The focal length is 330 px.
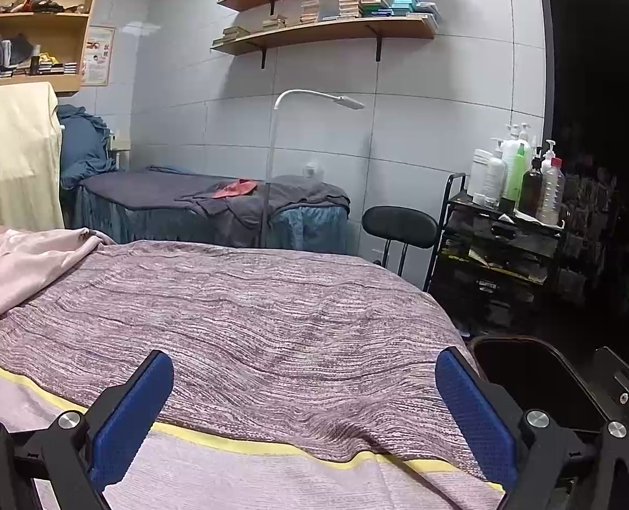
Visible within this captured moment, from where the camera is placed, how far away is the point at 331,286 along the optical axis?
486 millimetres

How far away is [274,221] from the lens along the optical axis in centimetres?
99.0

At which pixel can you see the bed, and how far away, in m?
(224, 307), 0.418 m

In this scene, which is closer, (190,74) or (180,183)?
(180,183)

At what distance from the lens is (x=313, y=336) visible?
0.404 metres

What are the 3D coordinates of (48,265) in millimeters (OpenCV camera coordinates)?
(-496, 18, 464)

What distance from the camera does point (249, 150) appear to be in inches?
69.75

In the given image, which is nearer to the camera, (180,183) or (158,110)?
(180,183)

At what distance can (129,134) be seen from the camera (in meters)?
2.523

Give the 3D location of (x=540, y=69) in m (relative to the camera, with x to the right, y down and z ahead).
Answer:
(0.878, -0.718, 0.886)

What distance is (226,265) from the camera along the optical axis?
55.0 cm

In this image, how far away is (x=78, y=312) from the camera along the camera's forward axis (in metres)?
0.383

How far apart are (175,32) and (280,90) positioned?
131.1 cm

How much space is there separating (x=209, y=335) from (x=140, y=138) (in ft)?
8.980

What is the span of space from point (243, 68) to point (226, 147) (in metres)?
0.499

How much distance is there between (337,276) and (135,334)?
310 mm

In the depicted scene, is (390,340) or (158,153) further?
(158,153)

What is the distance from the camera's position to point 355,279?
0.500 metres
